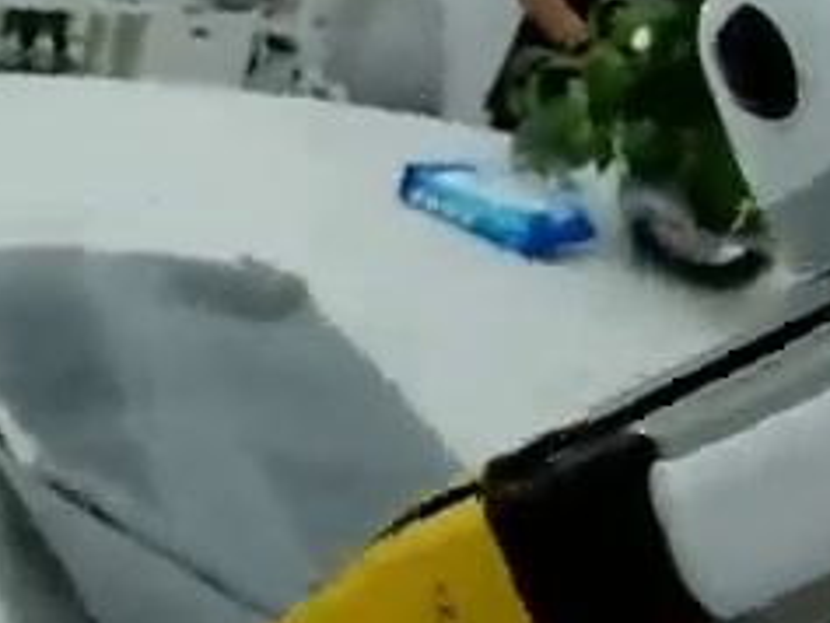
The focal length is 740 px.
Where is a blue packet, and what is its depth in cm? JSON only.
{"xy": [523, 222], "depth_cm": 61.2}
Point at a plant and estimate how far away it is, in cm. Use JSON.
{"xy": [625, 103], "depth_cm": 63.7}
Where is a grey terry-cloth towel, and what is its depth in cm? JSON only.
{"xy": [190, 432], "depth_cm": 24.9}
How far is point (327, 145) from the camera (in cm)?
82.2
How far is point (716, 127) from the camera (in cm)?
58.8
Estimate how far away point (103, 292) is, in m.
0.283
